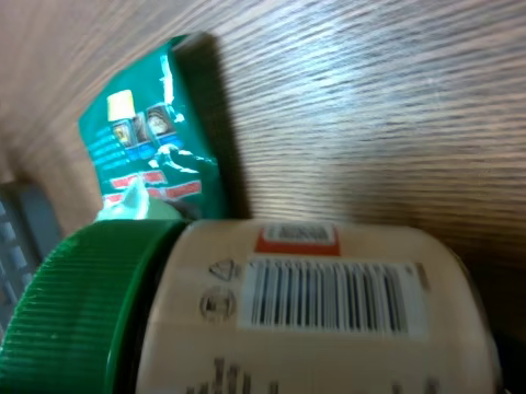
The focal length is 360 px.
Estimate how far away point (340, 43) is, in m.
0.100
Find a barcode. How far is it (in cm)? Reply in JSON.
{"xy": [319, 294], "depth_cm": 6.4}
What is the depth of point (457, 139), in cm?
8.7
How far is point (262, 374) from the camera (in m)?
0.056
